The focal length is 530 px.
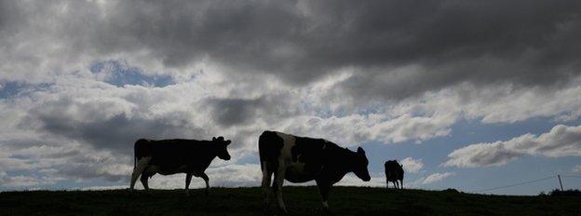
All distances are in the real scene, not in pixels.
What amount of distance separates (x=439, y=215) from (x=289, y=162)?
6613 mm

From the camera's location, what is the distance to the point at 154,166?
24.3 meters

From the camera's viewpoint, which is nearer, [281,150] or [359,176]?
[281,150]

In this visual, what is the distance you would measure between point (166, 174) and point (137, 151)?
1.70 metres

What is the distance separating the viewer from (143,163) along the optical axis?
24.1 meters

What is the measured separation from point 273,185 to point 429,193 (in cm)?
1639

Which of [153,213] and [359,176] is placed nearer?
[153,213]

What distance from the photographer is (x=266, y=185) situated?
17.7 m

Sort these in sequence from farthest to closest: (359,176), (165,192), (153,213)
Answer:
1. (165,192)
2. (359,176)
3. (153,213)

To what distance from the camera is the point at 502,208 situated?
26.2 meters

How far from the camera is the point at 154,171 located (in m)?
24.3

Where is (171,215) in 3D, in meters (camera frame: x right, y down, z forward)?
(-3.85, 3.49, 17.22)

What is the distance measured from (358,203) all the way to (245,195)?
534 cm

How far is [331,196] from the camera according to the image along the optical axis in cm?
2598

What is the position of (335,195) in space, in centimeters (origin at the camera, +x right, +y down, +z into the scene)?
(232, 447, 2722)

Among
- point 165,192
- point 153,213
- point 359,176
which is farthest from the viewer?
point 165,192

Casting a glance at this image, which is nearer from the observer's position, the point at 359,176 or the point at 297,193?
the point at 359,176

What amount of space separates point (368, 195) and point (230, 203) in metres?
9.21

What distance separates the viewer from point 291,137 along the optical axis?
60.0 feet

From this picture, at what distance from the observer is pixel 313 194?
90.7ft

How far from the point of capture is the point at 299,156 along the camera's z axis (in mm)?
18094

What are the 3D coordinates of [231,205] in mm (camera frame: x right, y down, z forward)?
(-2246, 3697, 20156)

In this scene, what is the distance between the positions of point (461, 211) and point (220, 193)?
443 inches
